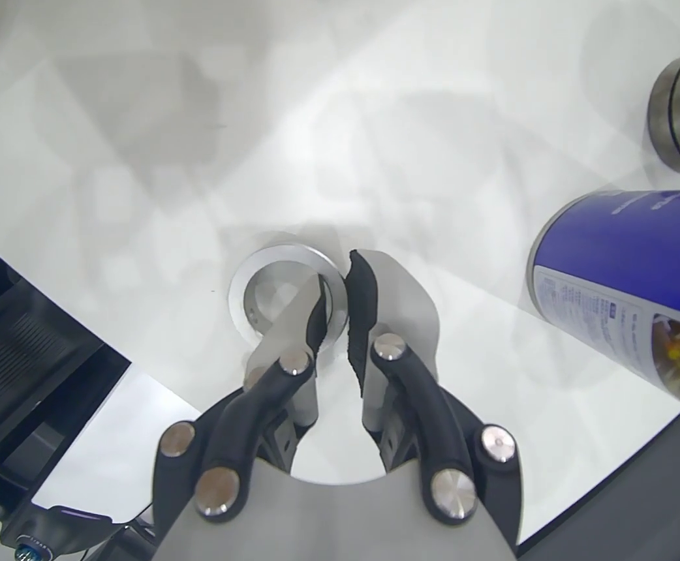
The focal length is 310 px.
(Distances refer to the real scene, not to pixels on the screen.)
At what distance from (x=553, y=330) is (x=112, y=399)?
505 mm

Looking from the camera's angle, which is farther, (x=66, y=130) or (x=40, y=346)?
(x=40, y=346)

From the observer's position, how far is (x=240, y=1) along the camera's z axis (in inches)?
4.52

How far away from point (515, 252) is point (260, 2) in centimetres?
14.5

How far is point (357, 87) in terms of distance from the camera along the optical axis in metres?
0.121

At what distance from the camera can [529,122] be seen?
0.122m

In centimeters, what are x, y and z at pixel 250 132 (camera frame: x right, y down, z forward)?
(-3.7, -6.0, 12.6)

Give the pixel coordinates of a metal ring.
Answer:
[268,283]

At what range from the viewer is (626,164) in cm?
12.4

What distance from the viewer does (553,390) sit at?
15.1 centimetres

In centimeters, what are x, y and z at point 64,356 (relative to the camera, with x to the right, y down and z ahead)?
(-42.3, 11.7, 46.3)

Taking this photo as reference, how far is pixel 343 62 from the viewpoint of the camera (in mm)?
119

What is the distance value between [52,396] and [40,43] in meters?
0.533

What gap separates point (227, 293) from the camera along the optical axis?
143 mm

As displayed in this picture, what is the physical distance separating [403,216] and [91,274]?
0.473ft

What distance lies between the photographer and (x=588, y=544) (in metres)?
0.258

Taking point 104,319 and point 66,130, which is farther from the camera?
point 104,319

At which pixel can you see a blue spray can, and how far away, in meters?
(645, 271), 0.081 meters

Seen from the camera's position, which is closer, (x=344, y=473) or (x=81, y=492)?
(x=344, y=473)
